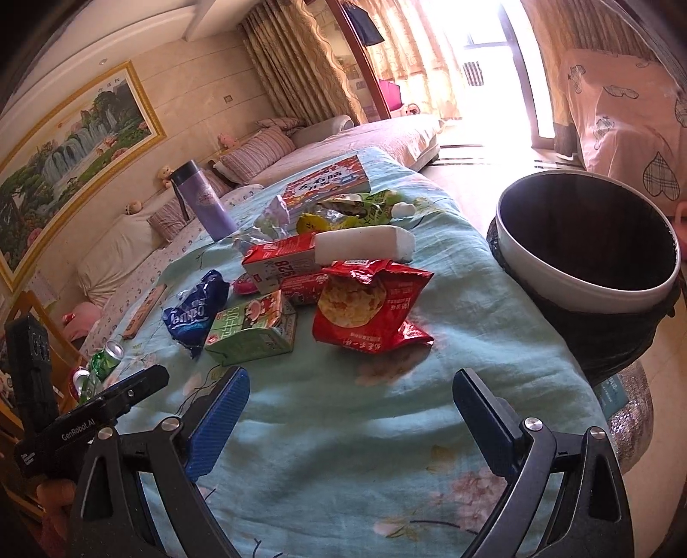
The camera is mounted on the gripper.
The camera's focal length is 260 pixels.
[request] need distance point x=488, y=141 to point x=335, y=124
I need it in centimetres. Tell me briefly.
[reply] Estimated: 138.4 centimetres.
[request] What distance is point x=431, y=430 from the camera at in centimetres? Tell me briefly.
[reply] 12.6 centimetres from the camera.
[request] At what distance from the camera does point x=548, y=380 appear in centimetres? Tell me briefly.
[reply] Roughly 10.5 centimetres from the viewpoint.
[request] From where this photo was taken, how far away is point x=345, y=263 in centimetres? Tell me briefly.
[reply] About 18.8 centimetres.
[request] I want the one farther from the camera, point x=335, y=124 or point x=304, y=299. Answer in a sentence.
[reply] Point x=335, y=124 is the more distant one.
